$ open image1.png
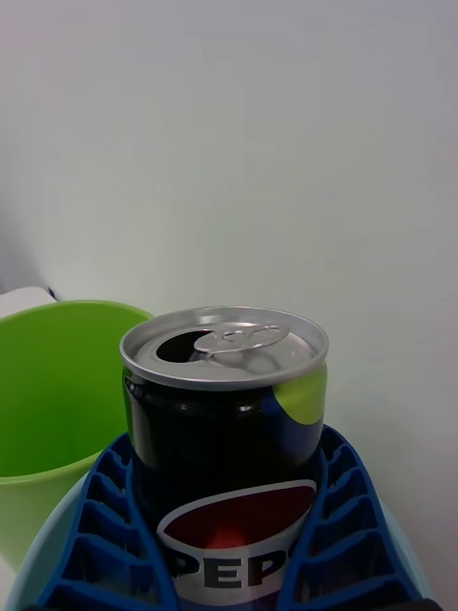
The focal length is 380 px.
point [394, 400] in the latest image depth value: 28cm
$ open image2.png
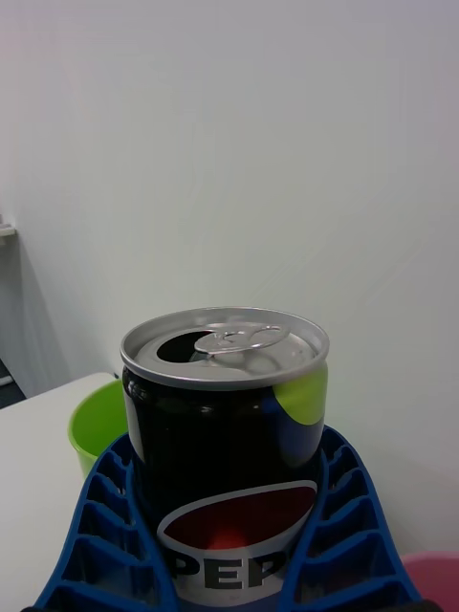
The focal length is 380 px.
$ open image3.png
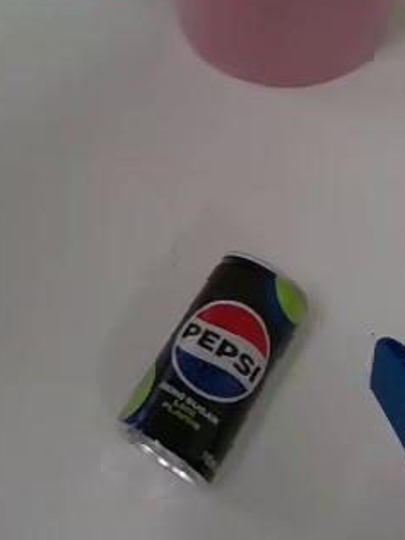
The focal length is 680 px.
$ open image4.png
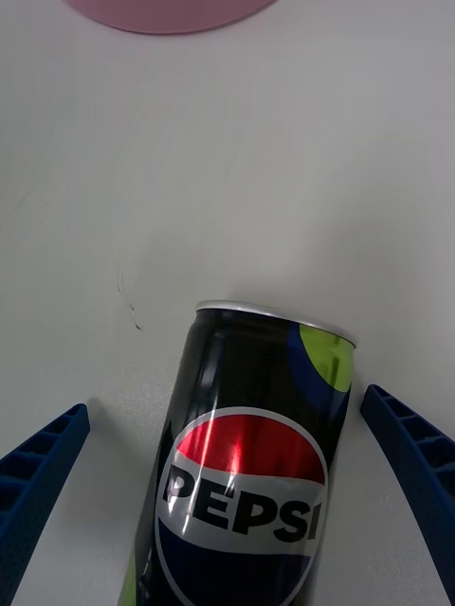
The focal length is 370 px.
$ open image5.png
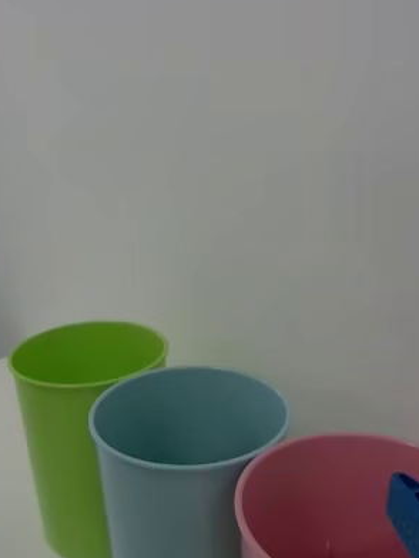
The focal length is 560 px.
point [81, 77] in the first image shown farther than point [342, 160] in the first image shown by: 16cm
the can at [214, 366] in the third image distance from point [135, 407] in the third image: 4cm
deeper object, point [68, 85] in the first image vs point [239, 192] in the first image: point [68, 85] in the first image
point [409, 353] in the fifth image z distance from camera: 50cm
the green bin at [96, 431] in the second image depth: 43cm
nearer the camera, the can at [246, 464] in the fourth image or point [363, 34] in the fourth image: the can at [246, 464] in the fourth image
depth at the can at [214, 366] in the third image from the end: 32cm
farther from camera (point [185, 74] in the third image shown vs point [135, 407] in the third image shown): point [185, 74] in the third image shown
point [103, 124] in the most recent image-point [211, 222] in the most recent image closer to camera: point [211, 222] in the most recent image
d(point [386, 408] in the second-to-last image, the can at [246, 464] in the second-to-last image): 6cm
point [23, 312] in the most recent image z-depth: 107cm
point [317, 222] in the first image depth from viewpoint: 26cm
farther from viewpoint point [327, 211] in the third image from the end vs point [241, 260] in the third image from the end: point [327, 211] in the third image from the end
